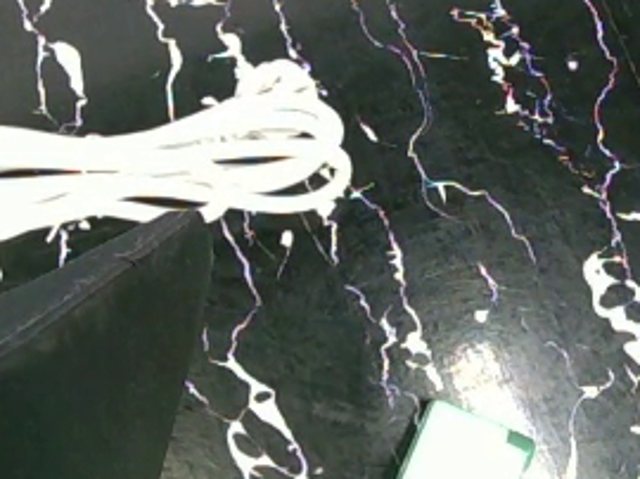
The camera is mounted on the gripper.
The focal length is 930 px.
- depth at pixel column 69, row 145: 15.2 inches
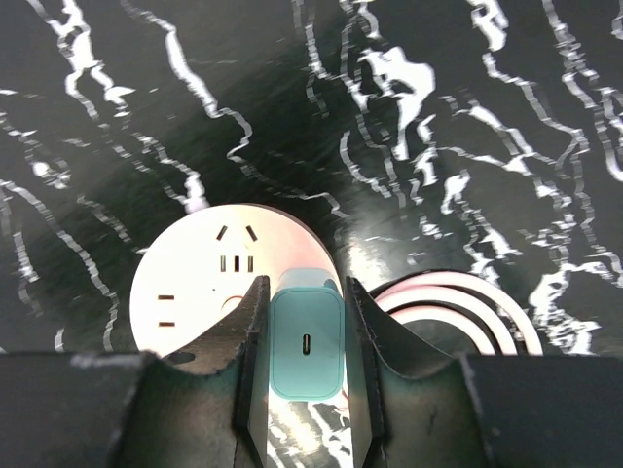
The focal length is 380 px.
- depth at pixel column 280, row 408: 8.4 inches
